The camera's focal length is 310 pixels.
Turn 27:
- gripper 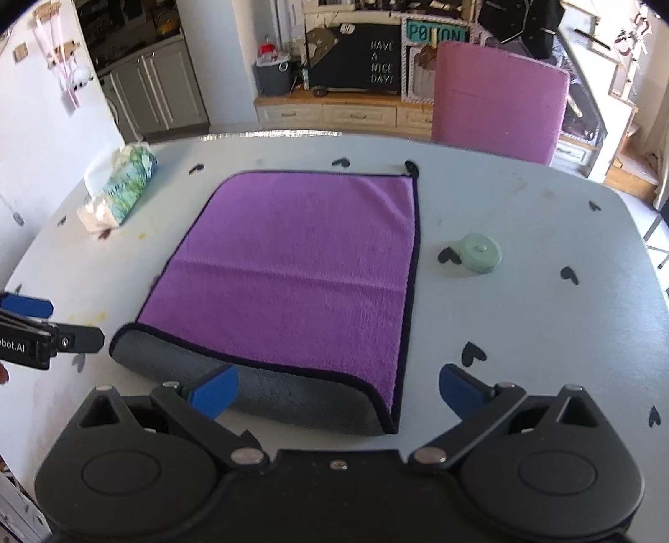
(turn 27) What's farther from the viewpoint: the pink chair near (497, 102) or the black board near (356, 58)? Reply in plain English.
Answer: The black board, I'd say.
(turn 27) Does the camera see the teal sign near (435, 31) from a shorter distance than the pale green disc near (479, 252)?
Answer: no
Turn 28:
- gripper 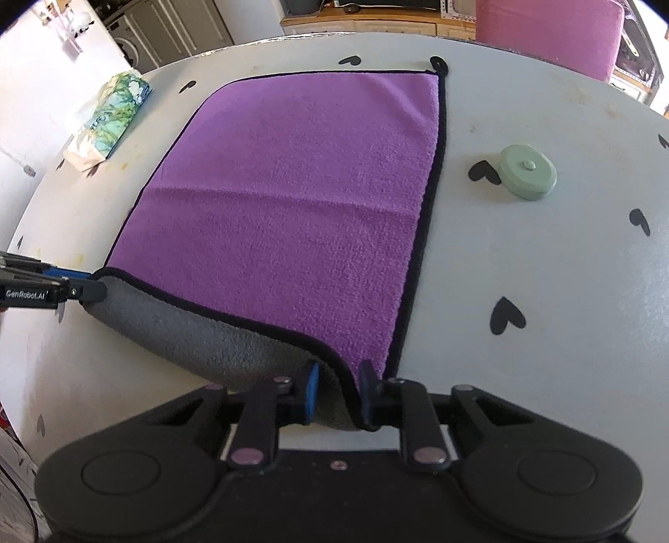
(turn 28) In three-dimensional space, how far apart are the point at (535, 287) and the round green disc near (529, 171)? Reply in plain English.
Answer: 0.091 meters or so.
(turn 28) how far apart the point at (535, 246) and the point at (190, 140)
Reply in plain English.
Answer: About 0.350 meters.
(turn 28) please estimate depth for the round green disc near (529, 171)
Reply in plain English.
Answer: 0.193 meters, roughly.
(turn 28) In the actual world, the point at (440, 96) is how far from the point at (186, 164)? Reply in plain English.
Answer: Just about 0.263 meters.
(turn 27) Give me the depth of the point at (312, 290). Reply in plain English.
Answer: I'd say 0.310 meters.
